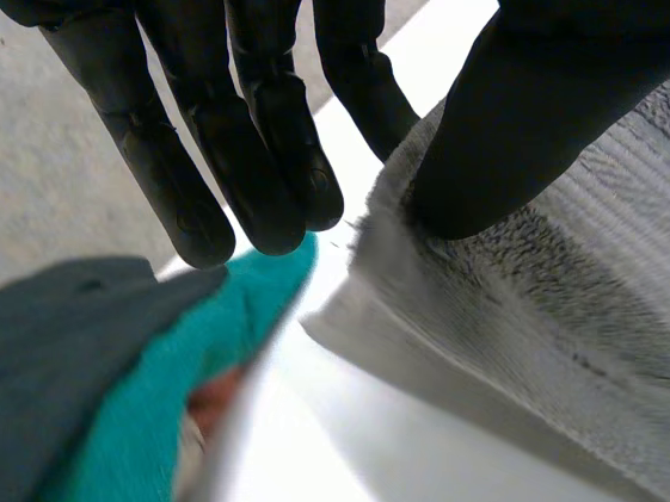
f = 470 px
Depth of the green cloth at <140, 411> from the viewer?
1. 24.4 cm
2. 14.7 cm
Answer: 1
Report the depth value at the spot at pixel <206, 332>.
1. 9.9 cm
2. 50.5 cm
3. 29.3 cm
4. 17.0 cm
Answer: 3
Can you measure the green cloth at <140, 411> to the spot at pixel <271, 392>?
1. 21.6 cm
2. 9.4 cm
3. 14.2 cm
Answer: 2
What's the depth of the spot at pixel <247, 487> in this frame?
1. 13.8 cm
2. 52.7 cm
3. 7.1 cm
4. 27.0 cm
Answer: 4
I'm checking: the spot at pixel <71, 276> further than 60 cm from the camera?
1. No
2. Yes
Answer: 1
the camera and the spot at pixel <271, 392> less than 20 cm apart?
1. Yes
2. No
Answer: 2
